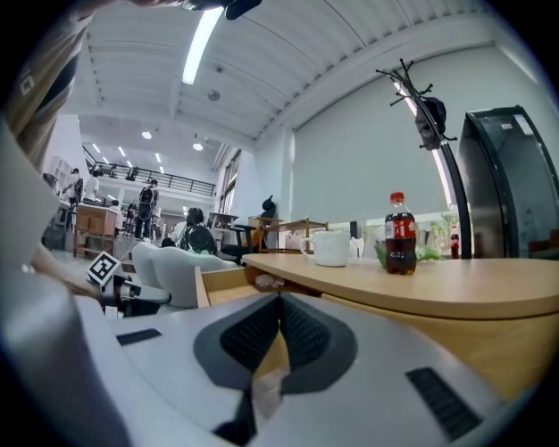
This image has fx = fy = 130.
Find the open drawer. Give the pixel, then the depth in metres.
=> (220, 284), 0.4 m
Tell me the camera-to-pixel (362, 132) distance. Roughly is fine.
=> 1.2 m
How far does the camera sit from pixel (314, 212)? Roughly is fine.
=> 1.7 m
